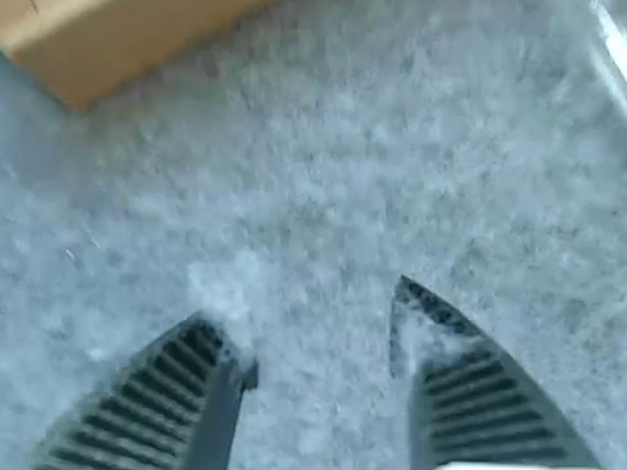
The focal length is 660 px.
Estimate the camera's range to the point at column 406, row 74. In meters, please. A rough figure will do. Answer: 0.20 m.
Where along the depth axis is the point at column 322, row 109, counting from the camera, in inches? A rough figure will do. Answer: 8 in.
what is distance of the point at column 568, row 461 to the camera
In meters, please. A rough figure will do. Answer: 0.09 m.
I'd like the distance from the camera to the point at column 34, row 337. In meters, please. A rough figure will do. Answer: 0.20 m.
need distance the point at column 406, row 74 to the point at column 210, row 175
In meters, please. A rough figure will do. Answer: 0.07 m.
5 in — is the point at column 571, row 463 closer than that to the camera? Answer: Yes.
